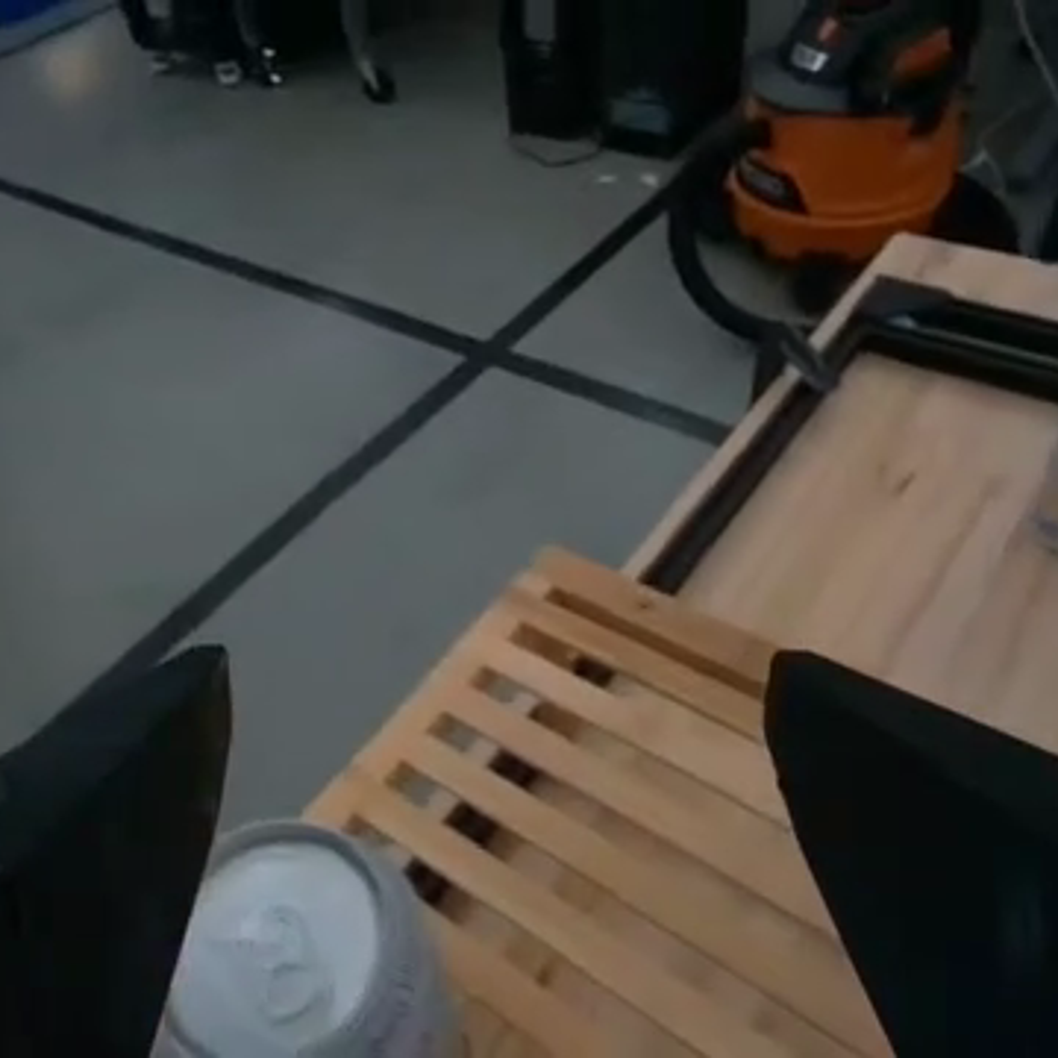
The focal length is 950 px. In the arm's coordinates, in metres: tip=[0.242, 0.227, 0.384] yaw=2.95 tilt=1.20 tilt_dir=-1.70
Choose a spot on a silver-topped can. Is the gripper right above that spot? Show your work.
Silver-topped can: pixel (298, 941)
Where the gripper would land: below the image
Gap right in the image ≈ -0.057 m
Gap up in the image ≈ 0.025 m
Image right, in the arm's axes = (cos(yaw), sin(yaw)) = (cos(2.95), sin(2.95)) = (-0.982, 0.190)
Image up, in the arm's axes = (-sin(yaw), cos(yaw)) = (-0.190, -0.982)
Move = gap right * image right + gap up * image up = -0.057 * (-0.982, 0.190) + 0.025 * (-0.190, -0.982) = (0.051, -0.035) m
New position = tip + move = (0.242, 0.227) + (0.051, -0.035) = (0.293, 0.192) m
Length of the move = sqrt(0.051^2 + (-0.035)^2) = 0.062 m
Lined up (within 0.02 m)? 0.062 >= 0.02, so no
